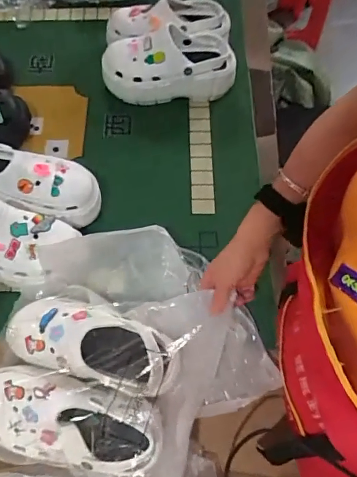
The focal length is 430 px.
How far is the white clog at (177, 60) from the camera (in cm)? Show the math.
Endpoints: (101, 68), (236, 60)
Physical span ~ 26.9 cm
Span in the image = sqrt((236 - 101)**2 + (68 - 60)**2) = 135 px
Depth = focal length * physical span / span in the image = 430 * 26.9 / 135 = 85.7 cm
